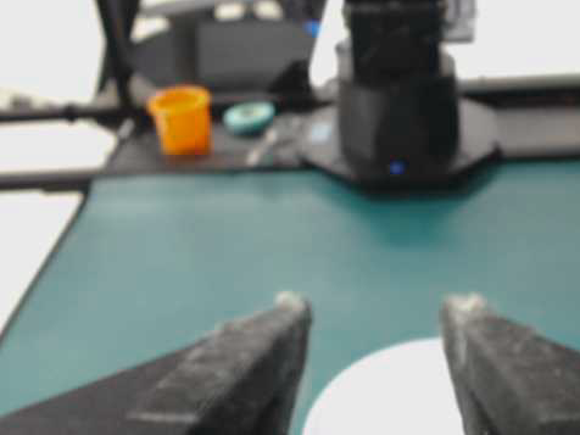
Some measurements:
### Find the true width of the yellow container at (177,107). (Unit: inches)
Somewhere near 2.2 in.

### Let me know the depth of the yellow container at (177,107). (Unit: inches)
Looks like 33.4 in.

